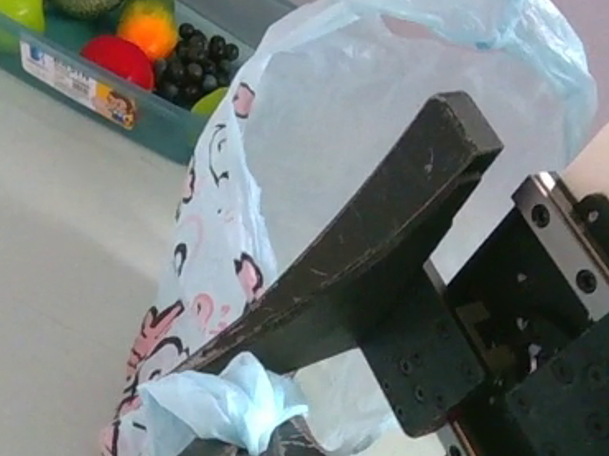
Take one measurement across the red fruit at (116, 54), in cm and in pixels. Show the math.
Real size ≈ 6.6 cm
Opposite edges: (89, 41), (154, 73)
Size in the image = √((154 - 89)² + (73 - 41)²) = 72 px
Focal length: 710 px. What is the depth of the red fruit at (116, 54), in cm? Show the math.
Depth = focal length × real size / size in the image = 710 × 6.6 / 72 = 65.1 cm
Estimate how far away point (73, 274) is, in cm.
60.1
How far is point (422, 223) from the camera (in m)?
0.182
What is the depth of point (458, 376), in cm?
20.7
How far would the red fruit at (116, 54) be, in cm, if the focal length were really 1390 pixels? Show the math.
Depth = focal length × real size / size in the image = 1390 × 6.6 / 72 = 127.4 cm
